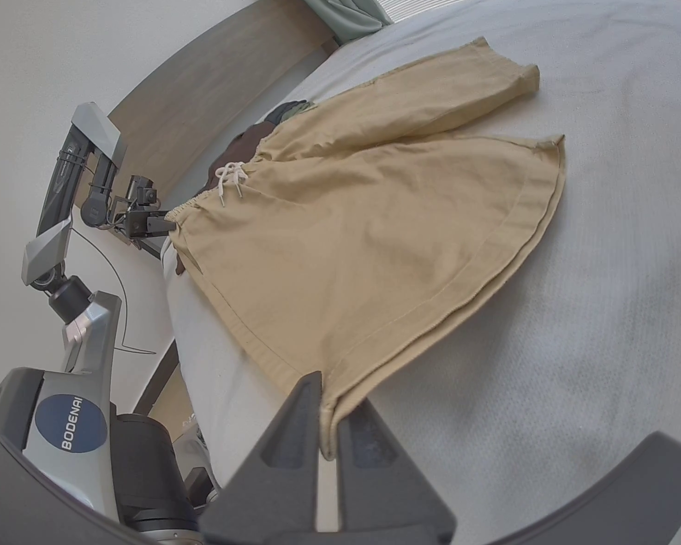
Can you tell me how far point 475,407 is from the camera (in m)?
0.10

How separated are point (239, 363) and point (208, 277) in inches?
4.00

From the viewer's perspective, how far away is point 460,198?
153 millimetres

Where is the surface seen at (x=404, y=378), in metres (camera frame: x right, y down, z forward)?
(0.036, 0.060, 0.130)

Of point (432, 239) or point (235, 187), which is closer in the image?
point (432, 239)

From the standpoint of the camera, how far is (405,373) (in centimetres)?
13.1

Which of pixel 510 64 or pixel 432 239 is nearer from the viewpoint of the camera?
pixel 432 239

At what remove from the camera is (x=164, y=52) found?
1.910 ft

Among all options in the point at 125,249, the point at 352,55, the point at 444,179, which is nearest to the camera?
the point at 444,179

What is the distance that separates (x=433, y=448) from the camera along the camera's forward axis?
102 mm

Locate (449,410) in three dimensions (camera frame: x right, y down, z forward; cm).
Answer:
(5.6, 7.0, 10.8)

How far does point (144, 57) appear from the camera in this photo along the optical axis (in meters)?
0.54

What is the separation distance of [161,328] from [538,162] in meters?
1.36

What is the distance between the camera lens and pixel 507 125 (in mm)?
166

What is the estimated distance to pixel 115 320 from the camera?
334 millimetres

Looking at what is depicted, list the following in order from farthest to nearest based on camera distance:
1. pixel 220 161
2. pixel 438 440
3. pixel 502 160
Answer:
pixel 220 161 > pixel 502 160 > pixel 438 440

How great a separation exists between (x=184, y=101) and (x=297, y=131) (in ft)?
2.53

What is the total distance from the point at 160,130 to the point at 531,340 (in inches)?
44.81

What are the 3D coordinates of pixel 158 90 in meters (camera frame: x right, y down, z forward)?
(-0.711, -0.705, 0.621)

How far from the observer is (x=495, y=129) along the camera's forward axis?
0.17 m

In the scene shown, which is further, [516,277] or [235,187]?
[235,187]

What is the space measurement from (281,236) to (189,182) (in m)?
0.87

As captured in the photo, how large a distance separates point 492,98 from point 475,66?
13.2cm
